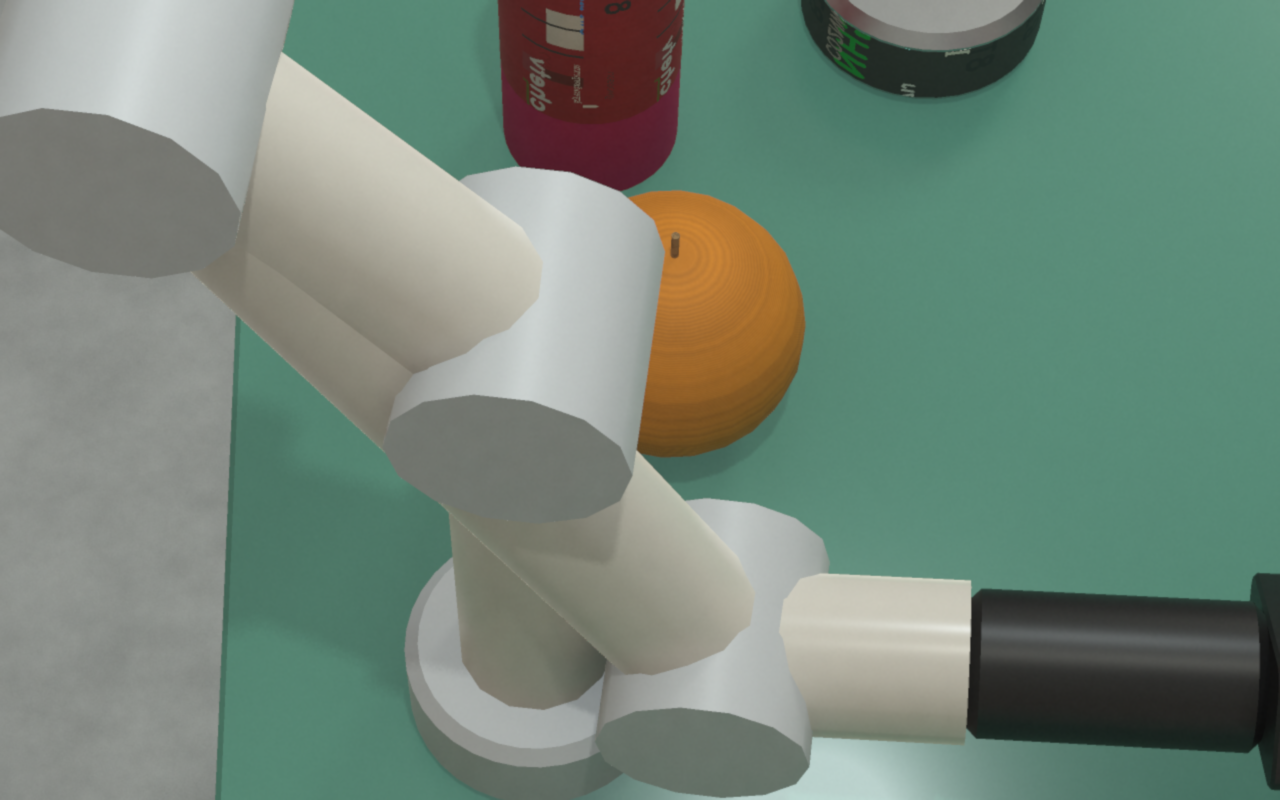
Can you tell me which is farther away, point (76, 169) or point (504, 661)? Point (504, 661).
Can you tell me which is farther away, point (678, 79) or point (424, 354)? Point (678, 79).
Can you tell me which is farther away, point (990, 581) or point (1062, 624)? Point (990, 581).
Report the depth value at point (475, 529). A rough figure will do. About 654 millimeters.
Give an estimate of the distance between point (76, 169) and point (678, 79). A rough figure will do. About 368 millimeters.
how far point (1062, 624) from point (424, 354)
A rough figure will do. About 209 millimeters.
